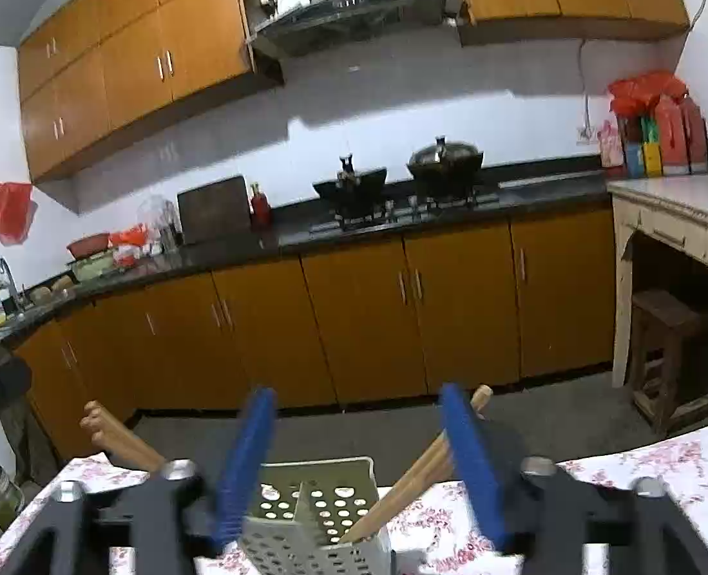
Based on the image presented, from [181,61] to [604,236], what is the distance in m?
1.873

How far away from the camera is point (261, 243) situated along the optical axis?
1596 mm

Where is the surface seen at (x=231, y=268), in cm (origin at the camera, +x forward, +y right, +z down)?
(148.9, -47.3, -7.5)

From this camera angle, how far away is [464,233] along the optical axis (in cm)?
131.5

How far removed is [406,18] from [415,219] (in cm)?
93.2

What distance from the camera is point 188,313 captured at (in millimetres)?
1590

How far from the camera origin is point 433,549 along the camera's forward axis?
0.333 m

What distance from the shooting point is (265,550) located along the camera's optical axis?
26.9 cm

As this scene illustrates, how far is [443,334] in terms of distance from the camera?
1453mm

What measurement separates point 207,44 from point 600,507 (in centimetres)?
186.4

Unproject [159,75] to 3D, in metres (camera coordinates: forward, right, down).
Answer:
(1.477, -0.894, -0.971)

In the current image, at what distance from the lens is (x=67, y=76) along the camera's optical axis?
1.530 metres

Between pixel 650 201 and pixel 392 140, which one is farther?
pixel 392 140

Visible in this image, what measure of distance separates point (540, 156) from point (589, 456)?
1348 mm

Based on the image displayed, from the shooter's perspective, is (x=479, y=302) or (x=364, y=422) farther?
(x=364, y=422)

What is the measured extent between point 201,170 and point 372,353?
133.4cm

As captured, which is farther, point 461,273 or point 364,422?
point 364,422

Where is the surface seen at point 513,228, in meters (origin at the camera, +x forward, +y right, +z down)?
(1.279, 0.545, -0.202)

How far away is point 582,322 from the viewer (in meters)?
1.346

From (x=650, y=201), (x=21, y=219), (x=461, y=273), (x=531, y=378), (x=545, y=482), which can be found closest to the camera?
(x=545, y=482)

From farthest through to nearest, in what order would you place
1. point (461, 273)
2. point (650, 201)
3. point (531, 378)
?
1. point (531, 378)
2. point (461, 273)
3. point (650, 201)

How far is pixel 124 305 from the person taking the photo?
5.390ft

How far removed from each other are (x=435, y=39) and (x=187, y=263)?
1528 mm
